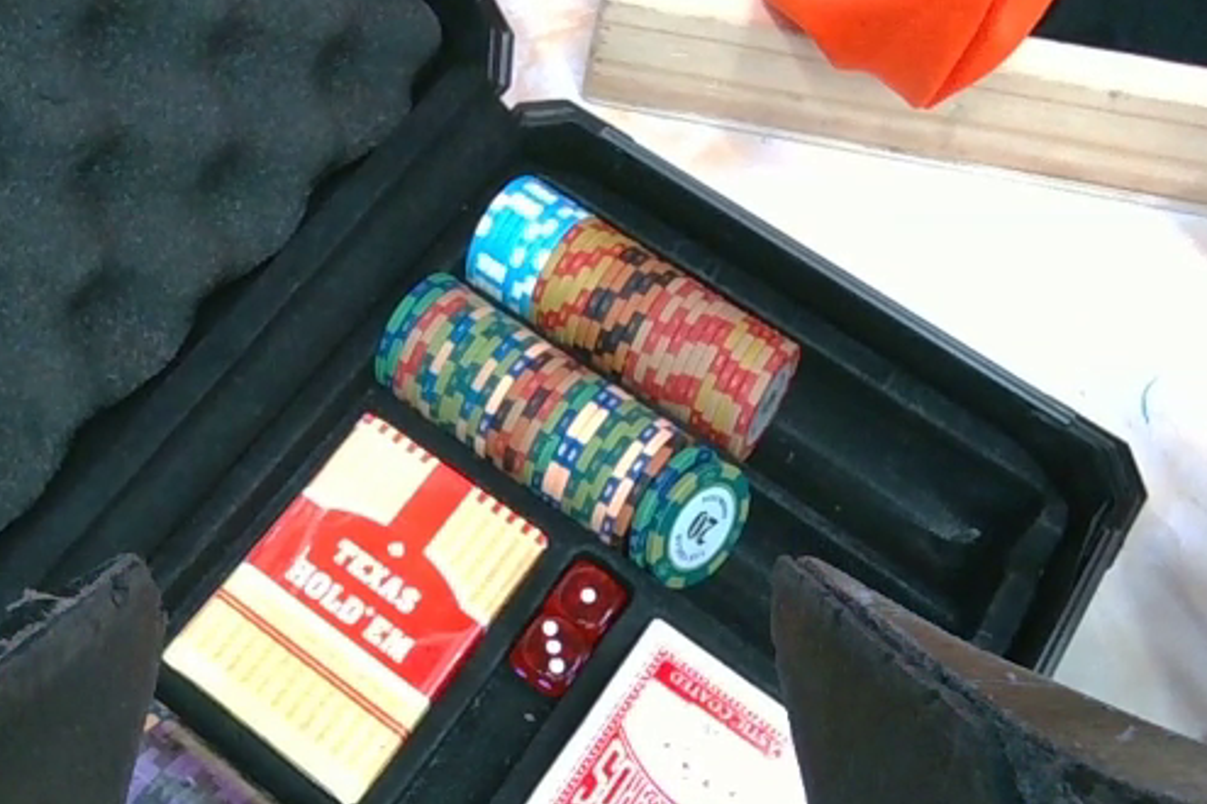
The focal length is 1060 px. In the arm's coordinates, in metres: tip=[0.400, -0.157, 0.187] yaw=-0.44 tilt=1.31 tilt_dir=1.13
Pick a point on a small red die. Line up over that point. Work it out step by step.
Small red die: pixel (549, 654)
Where the gripper would land: (453, 763)
Offset right in the picture ≈ 0.026 m
Offset up in the picture ≈ 0.027 m
Picture right, in the arm's axes = (cos(yaw), sin(yaw)) = (cos(-0.44), sin(-0.44)) = (0.905, -0.426)
Picture up, in the arm's axes = (-sin(yaw), cos(yaw)) = (0.426, 0.905)
Move = offset right × picture right + offset up × picture up = 0.026 × (0.905, -0.426) + 0.027 × (0.426, 0.905) = (0.035, 0.013) m
New position = tip + move = (0.400, -0.157) + (0.035, 0.013) = (0.435, -0.144) m
Length of the move = √(0.035² + 0.013²) = 0.037 m
Lined up before the move (within 0.02 m)? 0.037 ≥ 0.02, so no
